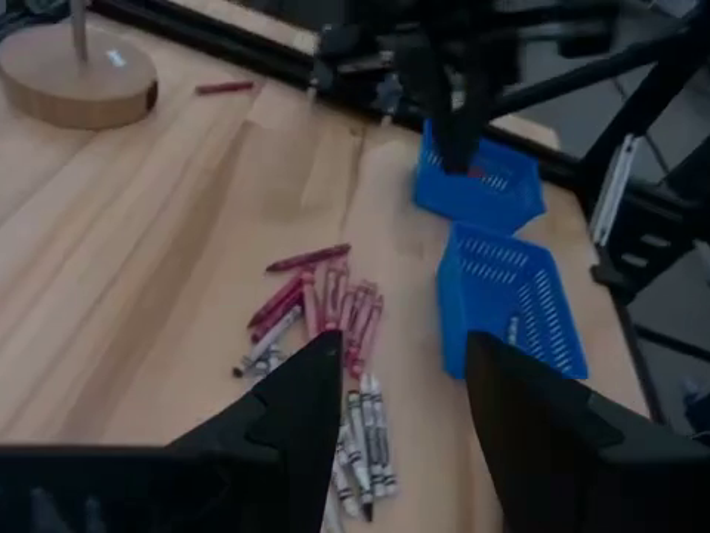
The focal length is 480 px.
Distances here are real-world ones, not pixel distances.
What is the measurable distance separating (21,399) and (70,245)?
13.1 cm

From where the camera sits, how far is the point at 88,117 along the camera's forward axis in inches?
18.35

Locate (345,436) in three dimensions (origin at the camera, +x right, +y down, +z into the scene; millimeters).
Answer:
(-6, 118, 334)

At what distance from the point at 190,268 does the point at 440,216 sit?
293mm

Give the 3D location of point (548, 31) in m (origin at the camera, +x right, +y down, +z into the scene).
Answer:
(0.116, -0.141, 0.286)

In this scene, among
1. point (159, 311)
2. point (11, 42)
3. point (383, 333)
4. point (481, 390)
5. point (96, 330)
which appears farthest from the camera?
point (11, 42)

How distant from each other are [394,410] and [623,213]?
0.541 meters

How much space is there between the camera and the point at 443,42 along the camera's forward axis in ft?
0.985

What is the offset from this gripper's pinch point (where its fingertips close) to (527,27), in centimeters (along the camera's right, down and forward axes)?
(9.1, -16.4, 17.6)

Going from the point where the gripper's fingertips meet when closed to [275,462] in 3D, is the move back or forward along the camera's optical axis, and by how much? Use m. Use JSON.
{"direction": "back", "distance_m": 0.055}

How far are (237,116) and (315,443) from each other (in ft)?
1.815

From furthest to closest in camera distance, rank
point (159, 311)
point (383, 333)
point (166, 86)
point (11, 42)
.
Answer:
1. point (166, 86)
2. point (11, 42)
3. point (383, 333)
4. point (159, 311)

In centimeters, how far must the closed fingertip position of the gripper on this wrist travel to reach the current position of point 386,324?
32.0

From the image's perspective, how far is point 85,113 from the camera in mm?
462

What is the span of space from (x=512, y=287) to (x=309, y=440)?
0.467 m

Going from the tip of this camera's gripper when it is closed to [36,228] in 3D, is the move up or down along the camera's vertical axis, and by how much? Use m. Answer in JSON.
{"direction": "up", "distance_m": 0.050}

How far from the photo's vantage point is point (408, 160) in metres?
0.623

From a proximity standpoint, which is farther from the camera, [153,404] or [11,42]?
[11,42]

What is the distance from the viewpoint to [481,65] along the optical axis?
0.294m

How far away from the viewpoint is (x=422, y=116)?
0.668m

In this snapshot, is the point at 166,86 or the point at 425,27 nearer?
the point at 425,27

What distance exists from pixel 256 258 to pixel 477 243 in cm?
21.6

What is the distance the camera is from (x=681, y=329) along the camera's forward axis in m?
2.033

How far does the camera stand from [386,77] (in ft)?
2.178

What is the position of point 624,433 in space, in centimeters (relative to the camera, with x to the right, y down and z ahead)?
(3.5, 2.2, 6.1)

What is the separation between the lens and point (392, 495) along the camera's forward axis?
32.7 centimetres

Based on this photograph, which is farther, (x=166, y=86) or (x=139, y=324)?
(x=166, y=86)
